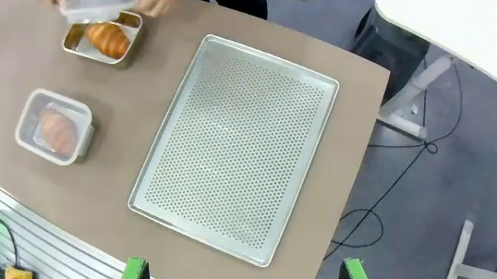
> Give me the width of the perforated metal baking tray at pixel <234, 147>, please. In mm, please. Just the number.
308
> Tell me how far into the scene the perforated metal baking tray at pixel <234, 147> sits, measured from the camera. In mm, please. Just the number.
663
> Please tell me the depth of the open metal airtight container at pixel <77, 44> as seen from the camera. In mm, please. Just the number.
706
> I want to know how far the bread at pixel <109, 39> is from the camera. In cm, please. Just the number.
66.2
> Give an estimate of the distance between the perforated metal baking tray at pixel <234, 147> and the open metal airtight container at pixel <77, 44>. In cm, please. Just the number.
46.8
